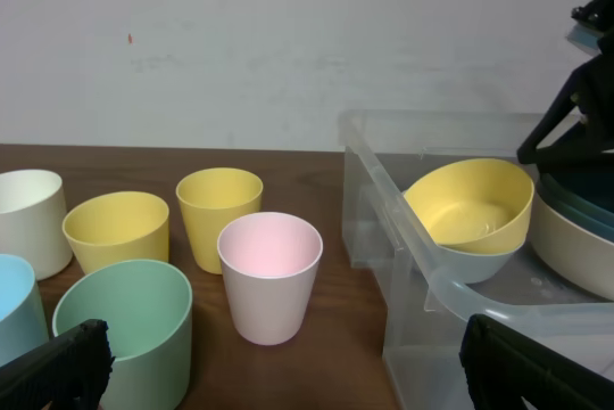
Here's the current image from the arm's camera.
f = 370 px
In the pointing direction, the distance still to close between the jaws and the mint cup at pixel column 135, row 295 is 129 mm.
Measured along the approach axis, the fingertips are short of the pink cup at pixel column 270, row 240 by 189 mm.
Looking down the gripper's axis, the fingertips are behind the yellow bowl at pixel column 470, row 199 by 264 mm.
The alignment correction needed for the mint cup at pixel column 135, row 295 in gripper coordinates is 97 mm to the left and 94 mm down.
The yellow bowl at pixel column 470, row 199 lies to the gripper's right.
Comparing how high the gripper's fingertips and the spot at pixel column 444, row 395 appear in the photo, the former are higher.
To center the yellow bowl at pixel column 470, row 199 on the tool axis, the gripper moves 192 mm to the right and 85 mm down.
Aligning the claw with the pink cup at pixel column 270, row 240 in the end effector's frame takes 7 mm to the left and 87 mm down.
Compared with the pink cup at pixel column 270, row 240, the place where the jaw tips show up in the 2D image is lower.
